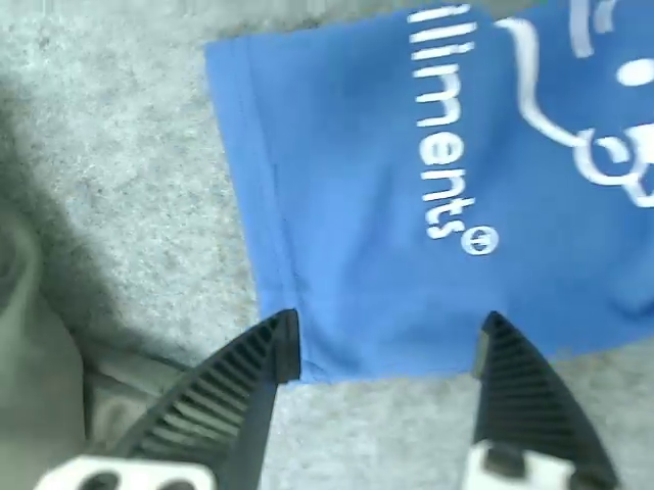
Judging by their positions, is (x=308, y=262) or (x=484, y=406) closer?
(x=484, y=406)

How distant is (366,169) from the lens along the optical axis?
17.1 centimetres

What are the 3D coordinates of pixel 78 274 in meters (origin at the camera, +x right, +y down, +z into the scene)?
(-0.100, 0.014, 0.196)

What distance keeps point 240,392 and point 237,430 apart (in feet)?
0.036

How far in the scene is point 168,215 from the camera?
186 millimetres

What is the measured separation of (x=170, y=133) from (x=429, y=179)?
0.099m

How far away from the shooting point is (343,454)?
22.3 cm

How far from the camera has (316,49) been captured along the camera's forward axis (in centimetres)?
15.7

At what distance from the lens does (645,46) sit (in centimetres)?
15.4

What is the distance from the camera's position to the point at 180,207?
0.184 metres

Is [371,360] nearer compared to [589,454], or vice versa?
[589,454]

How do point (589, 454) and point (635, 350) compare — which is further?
point (635, 350)

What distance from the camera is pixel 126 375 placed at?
19.7cm

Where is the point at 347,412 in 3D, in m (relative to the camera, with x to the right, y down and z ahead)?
(0.014, 0.080, 0.215)

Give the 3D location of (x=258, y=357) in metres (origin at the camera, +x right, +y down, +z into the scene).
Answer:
(-0.014, 0.028, 0.110)

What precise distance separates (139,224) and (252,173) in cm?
5.2

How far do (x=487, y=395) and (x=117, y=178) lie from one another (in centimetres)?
15.3

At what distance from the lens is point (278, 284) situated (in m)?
0.191

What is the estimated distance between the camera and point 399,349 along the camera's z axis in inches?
7.82

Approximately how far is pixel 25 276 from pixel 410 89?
0.153m

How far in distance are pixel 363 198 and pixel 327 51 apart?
53 mm
